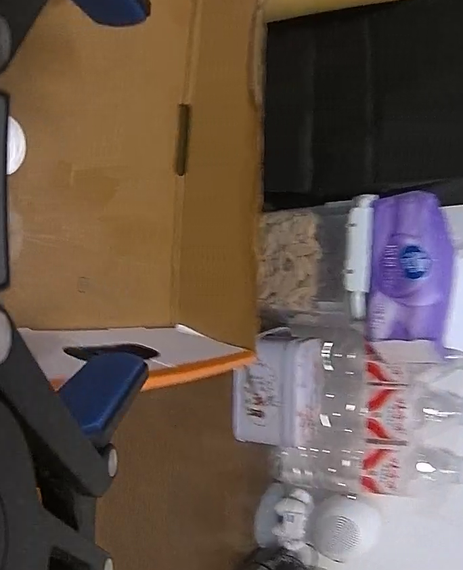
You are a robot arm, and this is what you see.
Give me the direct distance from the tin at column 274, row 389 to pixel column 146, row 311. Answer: 16.5 cm.
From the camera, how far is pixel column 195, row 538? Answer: 41.5 cm.
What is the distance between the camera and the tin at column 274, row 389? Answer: 45.8 cm.
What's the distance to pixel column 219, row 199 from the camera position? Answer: 36.4 cm.
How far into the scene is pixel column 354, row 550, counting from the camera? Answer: 48.4 cm.
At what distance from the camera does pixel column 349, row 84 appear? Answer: 46.6 cm.
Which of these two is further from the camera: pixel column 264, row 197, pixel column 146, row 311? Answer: Pixel column 264, row 197.
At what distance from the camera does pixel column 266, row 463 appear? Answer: 54.5 cm.
